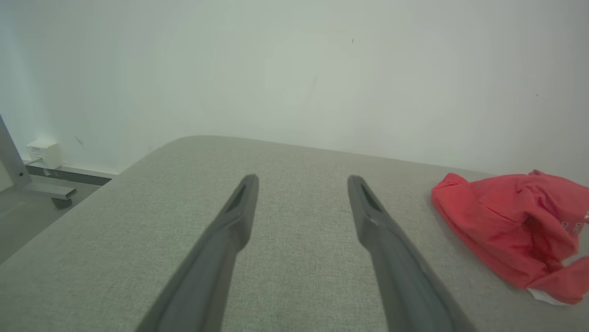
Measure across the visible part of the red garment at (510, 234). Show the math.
Physical size ≈ 12.8 cm
Endpoints: (510, 175), (510, 282)
Size in pixels = 282 - 175 = 107 px
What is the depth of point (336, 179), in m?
0.388
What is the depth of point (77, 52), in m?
0.611
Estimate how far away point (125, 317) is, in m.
0.181
